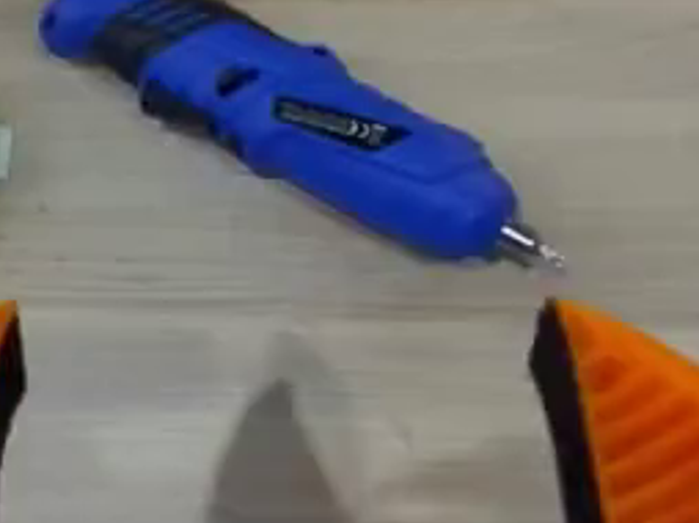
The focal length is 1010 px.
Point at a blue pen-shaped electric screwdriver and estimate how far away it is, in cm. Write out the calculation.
Pixel: (238, 83)
Edge pixels: (282, 178), (340, 62)
Size in the image = √((340 − 282)² + (178 − 62)²) = 130 px
Real size ≈ 4.9 cm
Distance from the camera = focal length × real size ÷ size in the image = 1010 × 4.9 ÷ 130 = 38.1 cm
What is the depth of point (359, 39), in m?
0.425
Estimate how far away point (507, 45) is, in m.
0.416
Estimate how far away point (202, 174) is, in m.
0.421
